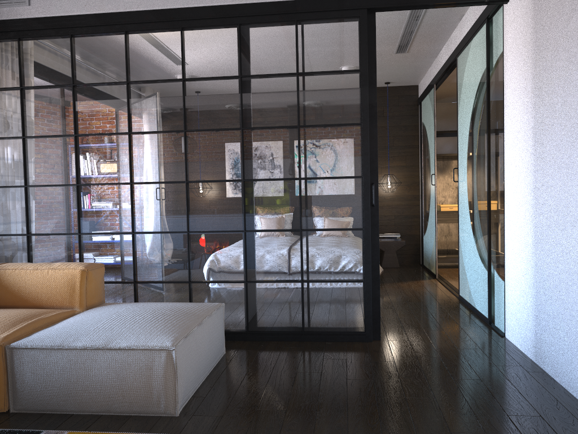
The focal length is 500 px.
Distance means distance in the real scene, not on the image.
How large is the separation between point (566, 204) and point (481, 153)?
1.63m

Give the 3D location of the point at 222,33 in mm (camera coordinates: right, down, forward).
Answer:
(-487, -1362, 3646)

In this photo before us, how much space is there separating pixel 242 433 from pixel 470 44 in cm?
381

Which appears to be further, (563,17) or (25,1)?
(25,1)

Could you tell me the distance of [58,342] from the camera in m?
2.51

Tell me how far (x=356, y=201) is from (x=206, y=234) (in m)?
1.13

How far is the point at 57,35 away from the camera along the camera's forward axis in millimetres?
3776

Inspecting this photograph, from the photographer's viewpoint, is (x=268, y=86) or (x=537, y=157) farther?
(x=268, y=86)

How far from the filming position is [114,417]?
2.44 metres

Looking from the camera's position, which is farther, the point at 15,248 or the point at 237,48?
the point at 15,248

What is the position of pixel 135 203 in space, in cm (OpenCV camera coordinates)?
(-116, -13, 377)

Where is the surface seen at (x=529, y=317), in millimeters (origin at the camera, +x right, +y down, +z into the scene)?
(1525, 619, 3179)

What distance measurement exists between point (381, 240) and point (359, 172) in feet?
13.0

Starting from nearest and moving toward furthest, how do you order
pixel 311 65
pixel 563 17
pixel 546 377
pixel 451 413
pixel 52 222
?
1. pixel 451 413
2. pixel 563 17
3. pixel 546 377
4. pixel 311 65
5. pixel 52 222

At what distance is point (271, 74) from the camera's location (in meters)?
3.61

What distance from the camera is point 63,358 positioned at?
247 cm

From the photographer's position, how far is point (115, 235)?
3803 millimetres

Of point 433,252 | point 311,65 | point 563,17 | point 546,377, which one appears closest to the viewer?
point 563,17

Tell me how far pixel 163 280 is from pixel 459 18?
11.9 feet

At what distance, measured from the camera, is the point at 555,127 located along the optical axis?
8.98 ft

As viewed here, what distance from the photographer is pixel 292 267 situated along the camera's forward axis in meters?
3.66

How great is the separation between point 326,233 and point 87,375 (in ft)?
6.06

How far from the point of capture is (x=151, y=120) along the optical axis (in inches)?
147
